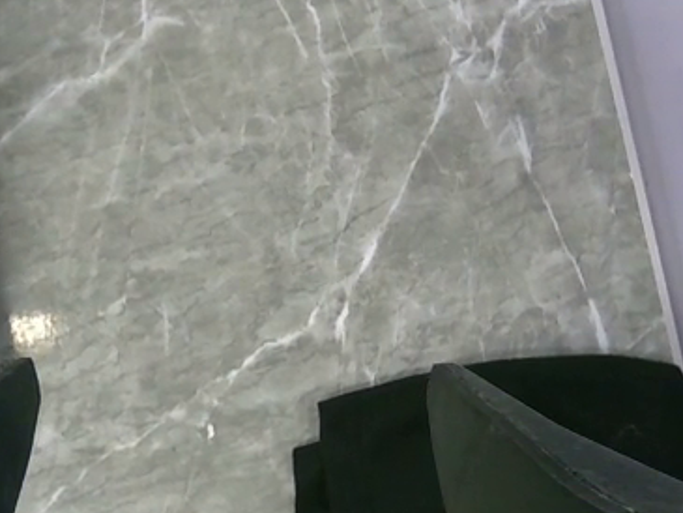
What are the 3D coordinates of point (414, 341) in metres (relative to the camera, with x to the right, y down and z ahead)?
(0.039, 0.047, 0.409)

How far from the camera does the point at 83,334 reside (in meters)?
0.38

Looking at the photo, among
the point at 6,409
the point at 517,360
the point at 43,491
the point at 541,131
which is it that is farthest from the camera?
the point at 541,131

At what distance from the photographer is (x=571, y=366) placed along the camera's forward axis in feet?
1.35

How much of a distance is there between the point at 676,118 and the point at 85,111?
33.3 centimetres

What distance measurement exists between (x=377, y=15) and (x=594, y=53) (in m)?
0.13

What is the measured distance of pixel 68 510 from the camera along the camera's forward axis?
36.9 centimetres

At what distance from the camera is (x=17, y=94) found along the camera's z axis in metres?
0.39

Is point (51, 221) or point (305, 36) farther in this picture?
point (305, 36)

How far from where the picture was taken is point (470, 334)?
1.359 feet

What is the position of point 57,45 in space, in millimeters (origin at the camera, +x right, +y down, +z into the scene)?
(-158, -118, 398)

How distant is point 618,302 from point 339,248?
159mm

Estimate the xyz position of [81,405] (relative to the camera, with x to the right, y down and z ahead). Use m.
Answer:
(-0.139, 0.079, 0.377)

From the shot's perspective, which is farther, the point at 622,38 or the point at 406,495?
the point at 622,38

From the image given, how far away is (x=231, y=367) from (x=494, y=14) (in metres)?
0.25

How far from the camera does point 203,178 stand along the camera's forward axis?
1.318 feet

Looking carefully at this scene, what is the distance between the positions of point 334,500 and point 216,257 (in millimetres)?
142

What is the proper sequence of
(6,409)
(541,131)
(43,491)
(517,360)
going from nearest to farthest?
(6,409) < (43,491) < (517,360) < (541,131)

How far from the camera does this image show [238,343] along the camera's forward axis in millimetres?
394

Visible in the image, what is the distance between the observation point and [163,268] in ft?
1.29

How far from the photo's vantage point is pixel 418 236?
1.366 ft

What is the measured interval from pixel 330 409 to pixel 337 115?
6.38 inches
